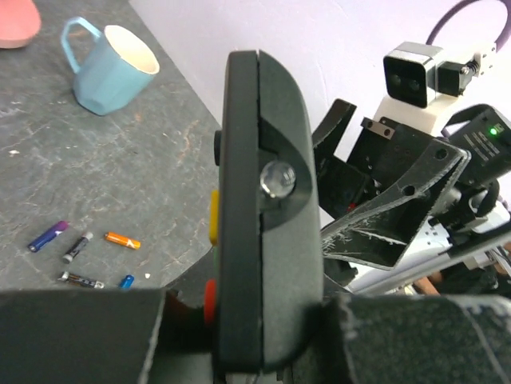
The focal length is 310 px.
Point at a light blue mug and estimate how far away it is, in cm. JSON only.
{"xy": [108, 56], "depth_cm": 39.7}
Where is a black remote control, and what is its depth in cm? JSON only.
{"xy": [264, 200], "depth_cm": 5.3}
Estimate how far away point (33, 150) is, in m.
0.360
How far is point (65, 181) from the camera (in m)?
0.371
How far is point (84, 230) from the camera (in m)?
0.357
